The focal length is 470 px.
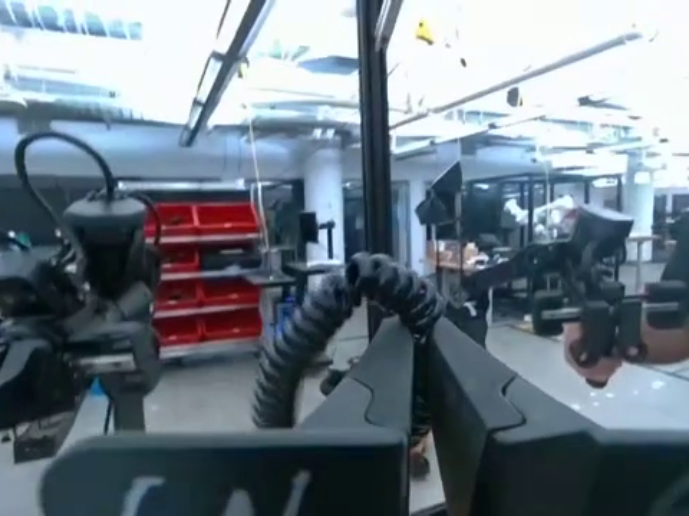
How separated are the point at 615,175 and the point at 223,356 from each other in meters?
4.71

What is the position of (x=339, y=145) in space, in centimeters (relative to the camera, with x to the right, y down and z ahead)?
(-4.4, -126.0, 522.7)

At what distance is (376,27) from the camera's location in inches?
27.16

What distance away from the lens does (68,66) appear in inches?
164.02

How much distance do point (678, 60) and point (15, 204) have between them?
621.4 cm

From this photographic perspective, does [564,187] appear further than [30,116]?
Yes

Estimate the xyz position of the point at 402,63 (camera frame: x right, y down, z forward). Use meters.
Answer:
(0.590, -1.944, 4.618)

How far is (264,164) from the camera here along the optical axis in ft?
17.35

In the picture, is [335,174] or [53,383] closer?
[53,383]

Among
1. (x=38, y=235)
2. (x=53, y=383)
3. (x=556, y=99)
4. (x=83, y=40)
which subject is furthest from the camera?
(x=556, y=99)

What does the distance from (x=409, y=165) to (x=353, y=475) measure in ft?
19.54

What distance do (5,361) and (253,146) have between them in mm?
5159

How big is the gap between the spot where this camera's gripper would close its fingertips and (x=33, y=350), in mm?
344

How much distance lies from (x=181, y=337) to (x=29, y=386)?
182.53 inches

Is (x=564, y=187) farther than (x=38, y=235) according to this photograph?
Yes

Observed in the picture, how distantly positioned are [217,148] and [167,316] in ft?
6.19

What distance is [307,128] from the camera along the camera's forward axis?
17.422 ft

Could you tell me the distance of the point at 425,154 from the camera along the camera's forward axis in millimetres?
5788

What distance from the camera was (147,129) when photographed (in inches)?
197.85

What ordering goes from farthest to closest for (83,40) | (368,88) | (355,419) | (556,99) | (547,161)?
(547,161), (556,99), (83,40), (368,88), (355,419)

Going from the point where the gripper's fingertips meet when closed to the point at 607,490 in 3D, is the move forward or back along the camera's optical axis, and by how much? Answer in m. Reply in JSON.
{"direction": "back", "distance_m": 0.074}

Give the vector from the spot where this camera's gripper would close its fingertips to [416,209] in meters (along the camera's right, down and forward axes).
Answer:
(0.906, -0.625, 5.710)

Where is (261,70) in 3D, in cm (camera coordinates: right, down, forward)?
(-79.4, -182.9, 460.3)

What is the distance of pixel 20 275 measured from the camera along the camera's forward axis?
35.7 cm

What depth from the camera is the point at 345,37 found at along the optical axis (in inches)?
162.13

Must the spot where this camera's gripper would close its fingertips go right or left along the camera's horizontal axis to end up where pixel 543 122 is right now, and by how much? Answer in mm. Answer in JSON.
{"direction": "right", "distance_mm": 2281}

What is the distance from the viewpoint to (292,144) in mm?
5343
